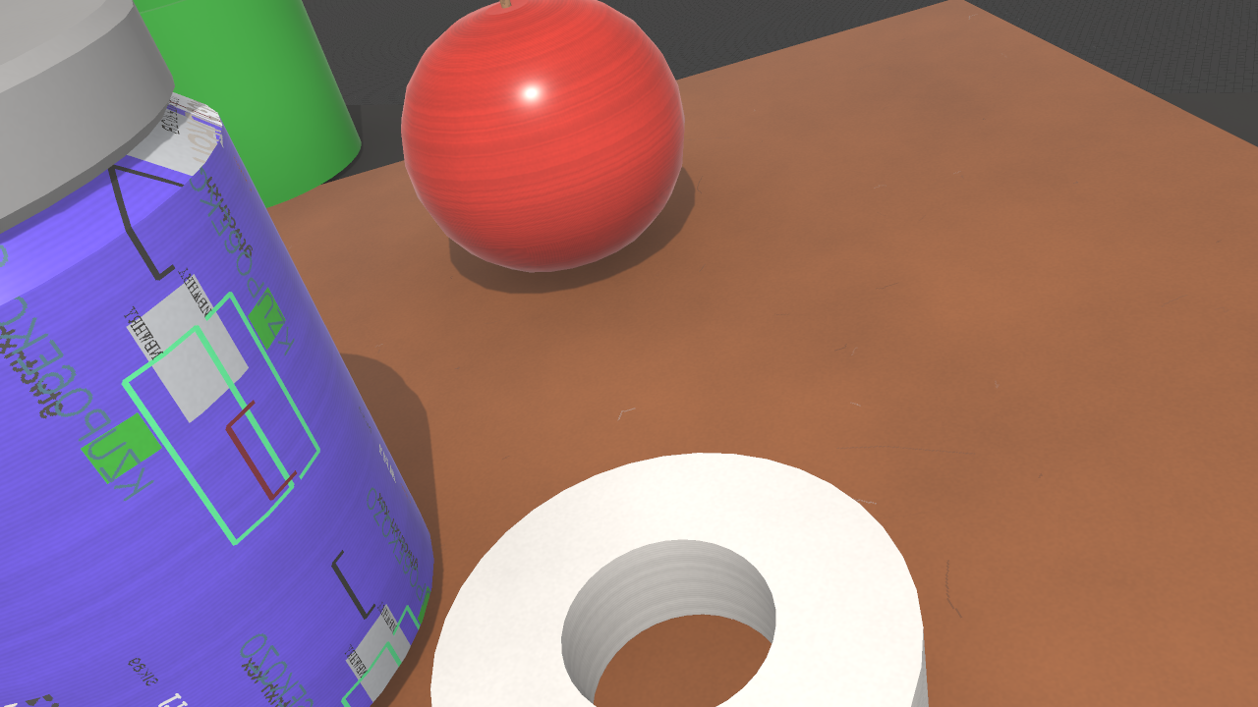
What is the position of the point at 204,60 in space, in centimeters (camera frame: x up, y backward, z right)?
(10.0, -32.3, -14.5)

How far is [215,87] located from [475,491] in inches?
8.23

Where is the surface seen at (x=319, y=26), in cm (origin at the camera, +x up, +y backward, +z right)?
(145.5, -419.4, -137.3)

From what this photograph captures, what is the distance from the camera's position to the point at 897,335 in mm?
210

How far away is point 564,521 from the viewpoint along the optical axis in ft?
0.52

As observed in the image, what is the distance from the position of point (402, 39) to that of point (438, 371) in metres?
3.76

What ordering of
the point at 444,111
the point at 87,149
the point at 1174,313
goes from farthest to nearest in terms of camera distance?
the point at 444,111
the point at 1174,313
the point at 87,149

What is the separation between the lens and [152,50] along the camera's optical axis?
0.12 metres

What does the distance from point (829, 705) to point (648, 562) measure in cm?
4.0

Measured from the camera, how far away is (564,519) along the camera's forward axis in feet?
0.53

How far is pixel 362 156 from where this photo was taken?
1.254ft

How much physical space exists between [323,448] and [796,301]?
0.13 meters

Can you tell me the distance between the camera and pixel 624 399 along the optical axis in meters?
0.21

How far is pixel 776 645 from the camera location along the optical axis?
13.1 centimetres

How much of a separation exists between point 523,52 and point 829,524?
13.5cm

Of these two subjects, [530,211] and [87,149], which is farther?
[530,211]

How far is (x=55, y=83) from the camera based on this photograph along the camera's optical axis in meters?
0.10

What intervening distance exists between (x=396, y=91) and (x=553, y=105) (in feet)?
10.40

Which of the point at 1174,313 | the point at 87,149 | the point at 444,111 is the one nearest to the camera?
the point at 87,149

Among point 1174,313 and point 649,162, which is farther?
point 649,162

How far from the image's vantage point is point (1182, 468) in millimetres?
163

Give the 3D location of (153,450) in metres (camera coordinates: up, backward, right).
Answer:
(-0.012, -0.116, -0.059)

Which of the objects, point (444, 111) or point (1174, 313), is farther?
point (444, 111)
